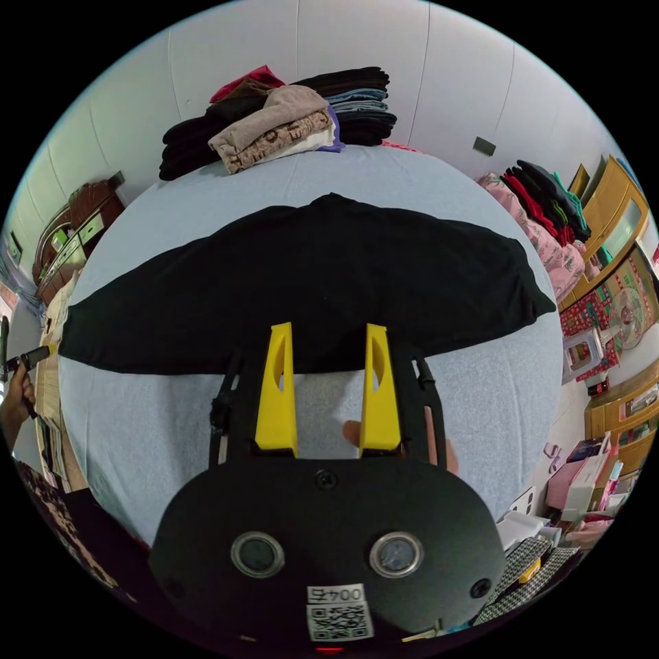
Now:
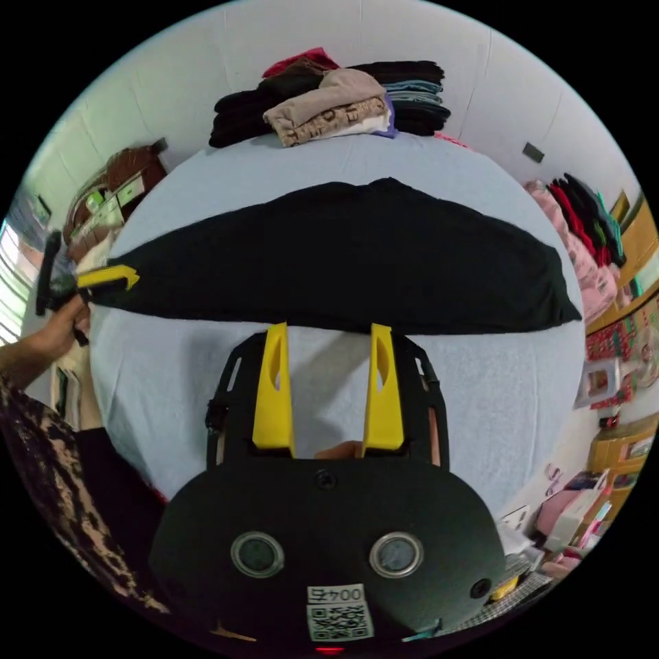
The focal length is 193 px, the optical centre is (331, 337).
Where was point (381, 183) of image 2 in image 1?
[322, 201]
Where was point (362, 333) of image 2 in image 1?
[311, 371]
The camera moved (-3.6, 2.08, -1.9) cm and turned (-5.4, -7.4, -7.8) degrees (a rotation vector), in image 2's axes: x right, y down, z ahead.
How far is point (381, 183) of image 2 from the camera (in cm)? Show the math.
Match in image 1: (322, 201)
Lens distortion: too large to triangulate
Depth by eye ~ 28.1 cm
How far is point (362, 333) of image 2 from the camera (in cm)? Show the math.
Match in image 1: (311, 371)
Lens distortion: small
Corrected for the turn = (311, 371) rotated by (5.4, 7.4, 7.8) degrees = (333, 351)
Disparity in x = 333 - 362 = -29 px
Pixels from centre = 333 - 331 = 2 px
Depth = (focal length * move right - pixels from centre * move ahead) / disparity = (193 * (-3.6) - 2 * (-1.9)) / (-29) = (-694.8 - (-3.8)) / (-29) = -691 / (-29) = 23.8 cm
